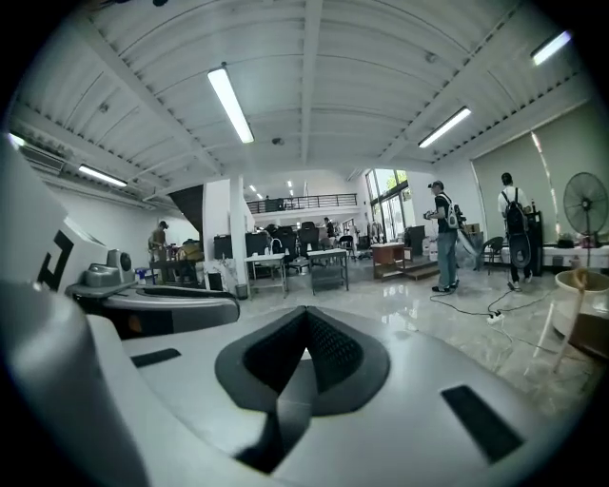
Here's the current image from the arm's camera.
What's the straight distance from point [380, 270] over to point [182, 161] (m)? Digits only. 5.35
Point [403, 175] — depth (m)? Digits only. 4.43
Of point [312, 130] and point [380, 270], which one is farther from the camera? point [380, 270]
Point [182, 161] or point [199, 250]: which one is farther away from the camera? point [199, 250]
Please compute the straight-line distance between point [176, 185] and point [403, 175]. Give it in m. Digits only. 7.34
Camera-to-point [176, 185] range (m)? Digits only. 3.04
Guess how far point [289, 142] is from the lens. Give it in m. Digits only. 2.67
